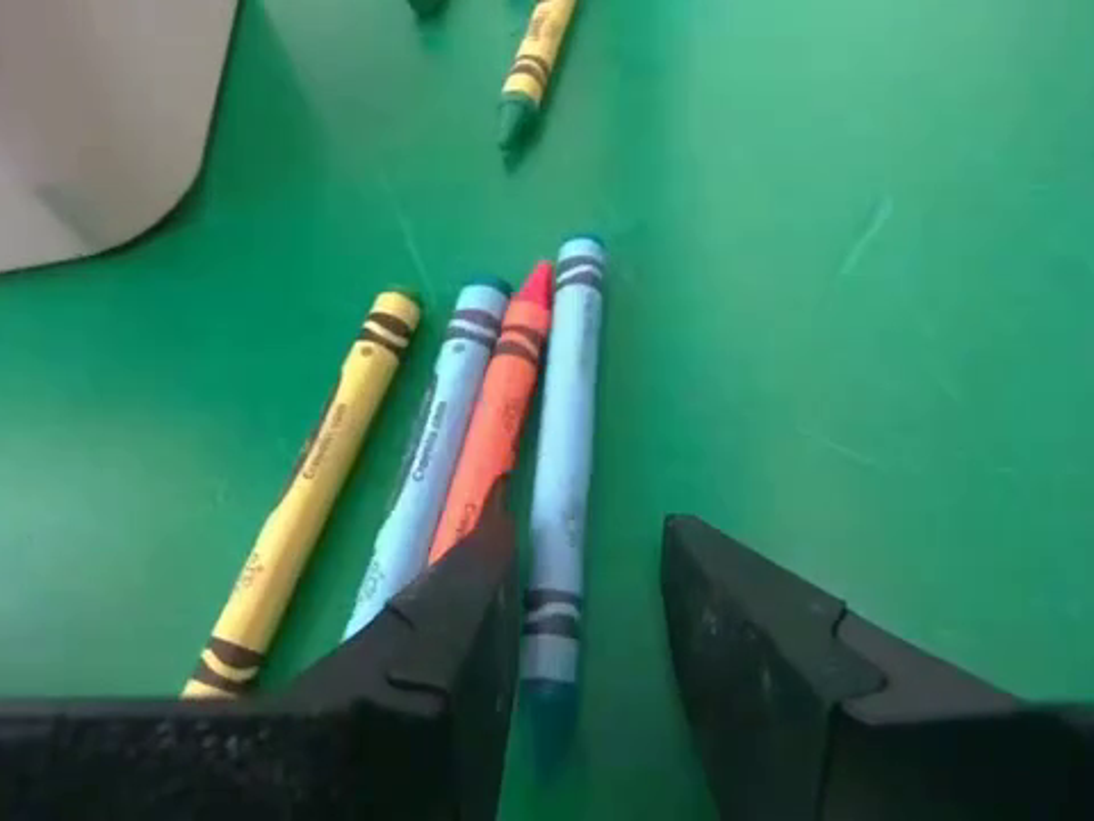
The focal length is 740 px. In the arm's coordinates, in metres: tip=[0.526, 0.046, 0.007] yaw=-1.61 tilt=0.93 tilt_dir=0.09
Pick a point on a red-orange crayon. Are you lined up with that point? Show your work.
Red-orange crayon: at (493, 423)
Spot straight below the gripper: (594, 546)
Gap right in the image ≈ -0.015 m
Gap up in the image ≈ 0.020 m
Image right, in the arm's axes = (cos(yaw), sin(yaw)) = (cos(-1.61), sin(-1.61)) = (-0.039, -0.999)
Image up, in the arm's axes = (-sin(yaw), cos(yaw)) = (0.999, -0.039)
Move = gap right · image right + gap up · image up = -0.015 · (-0.039, -0.999) + 0.020 · (0.999, -0.039) = (0.021, 0.014) m
Goal = tip + move = (0.526, 0.046) + (0.021, 0.014) = (0.547, 0.060) m
Distance to move = √(0.021² + 0.014²) = 0.025 m
Lined up (within 0.02 m)? 0.025 ≥ 0.02, so no
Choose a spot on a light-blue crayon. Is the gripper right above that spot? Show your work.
Light-blue crayon: at (564, 459)
Spot straight below the gripper: (594, 546)
Gap right in the image ≈ -0.004 m
Gap up in the image ≈ 0.013 m
Image right, in the arm's axes = (cos(yaw), sin(yaw)) = (cos(-1.61), sin(-1.61)) = (-0.039, -0.999)
Image up, in the arm's axes = (-sin(yaw), cos(yaw)) = (0.999, -0.039)
Move = gap right · image right + gap up · image up = -0.004 · (-0.039, -0.999) + 0.013 · (0.999, -0.039) = (0.013, 0.003) m
Goal = tip + move = (0.526, 0.046) + (0.013, 0.003) = (0.539, 0.049) m
Distance to move = √(0.013² + 0.003²) = 0.013 m
Lined up (within 0.02 m)? 0.013 < 0.02, so yes
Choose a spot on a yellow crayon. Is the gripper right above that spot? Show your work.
Yellow crayon: at (320, 466)
Spot straight below the gripper: (594, 546)
Gap right in the image ≈ -0.044 m
Gap up in the image ≈ 0.015 m
Image right, in the arm's axes = (cos(yaw), sin(yaw)) = (cos(-1.61), sin(-1.61)) = (-0.039, -0.999)
Image up, in the arm's axes = (-sin(yaw), cos(yaw)) = (0.999, -0.039)
Move = gap right · image right + gap up · image up = -0.044 · (-0.039, -0.999) + 0.015 · (0.999, -0.039) = (0.017, 0.043) m
Goal = tip + move = (0.526, 0.046) + (0.017, 0.043) = (0.543, 0.089) m
Distance to move = √(0.017² + 0.043²) = 0.046 m
Lined up (within 0.02 m)? 0.046 ≥ 0.02, so no
